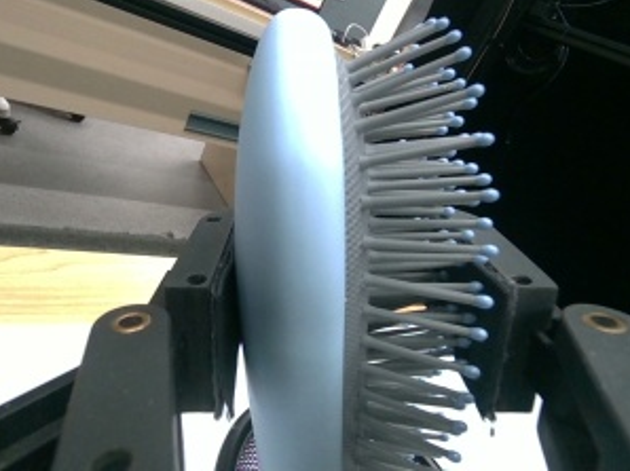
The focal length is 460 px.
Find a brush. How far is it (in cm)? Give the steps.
Position in the image: (379, 334)
Endpoints: (235, 240), (470, 240)
Size in pixels = 470 - 235 = 235 px
True size ~ 4.7 cm
Depth = focal length * true size / size in pixels = 460 * 4.7 / 235 = 9.2 cm
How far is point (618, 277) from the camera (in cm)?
106.5
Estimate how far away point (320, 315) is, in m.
0.075
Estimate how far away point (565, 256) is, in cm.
116.8
